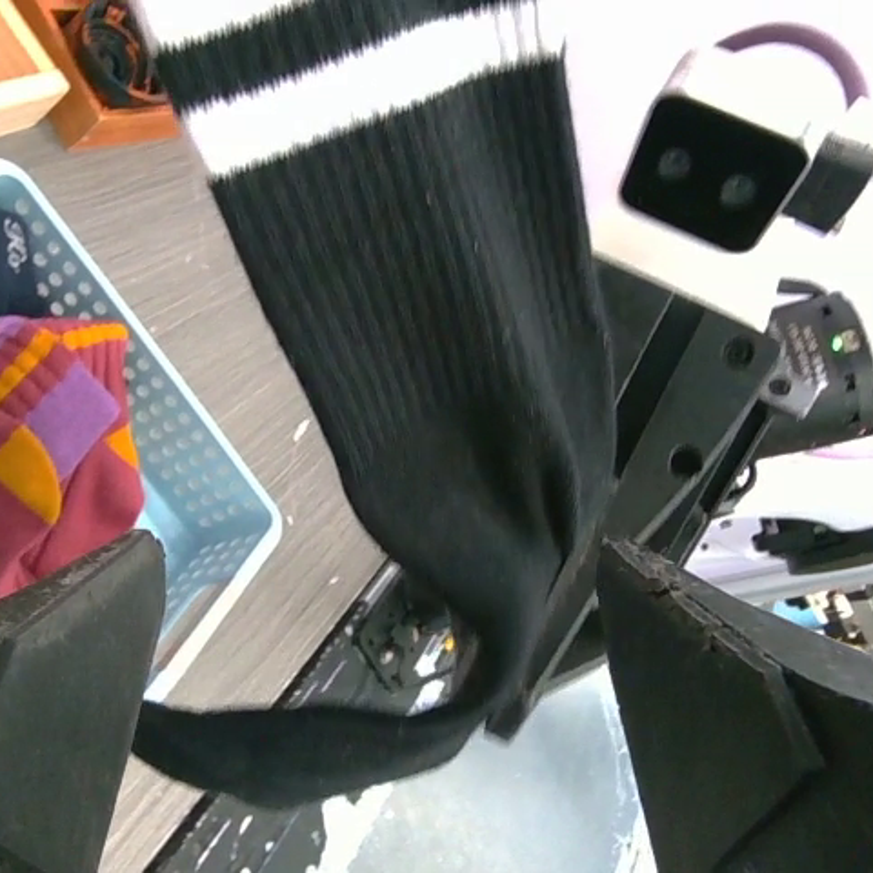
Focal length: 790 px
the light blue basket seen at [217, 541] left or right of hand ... left
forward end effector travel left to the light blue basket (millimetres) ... 228
